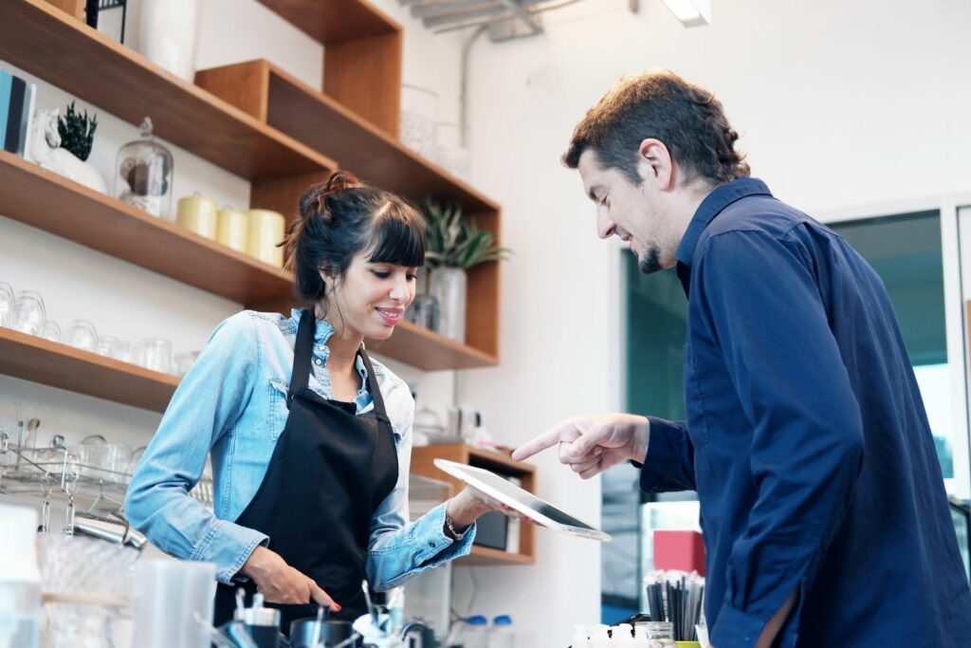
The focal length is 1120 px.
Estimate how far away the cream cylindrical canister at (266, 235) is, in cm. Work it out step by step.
Edge pixels: (267, 209), (267, 263)
Real size: about 16.8 cm
Size in the image = 263 - 209 = 54 px
Distance from the camera = focal length * real size / size in the image = 1120 * 16.8 / 54 = 348.4 cm
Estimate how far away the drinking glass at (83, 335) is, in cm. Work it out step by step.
Edge pixels: (64, 337), (98, 337)
Real size: about 8.7 cm
Size in the image = 98 - 64 = 34 px
Distance from the camera = focal length * real size / size in the image = 1120 * 8.7 / 34 = 286.6 cm
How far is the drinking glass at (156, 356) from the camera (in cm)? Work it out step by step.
Edge pixels: (156, 338), (156, 371)
Real size: about 9.1 cm
Size in the image = 371 - 338 = 33 px
Distance from the camera = focal length * real size / size in the image = 1120 * 9.1 / 33 = 308.8 cm
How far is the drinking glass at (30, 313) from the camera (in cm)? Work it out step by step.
Edge pixels: (30, 290), (30, 334)
Real size: about 10.8 cm
Size in the image = 334 - 290 = 44 px
Distance from the camera = focal length * real size / size in the image = 1120 * 10.8 / 44 = 274.9 cm
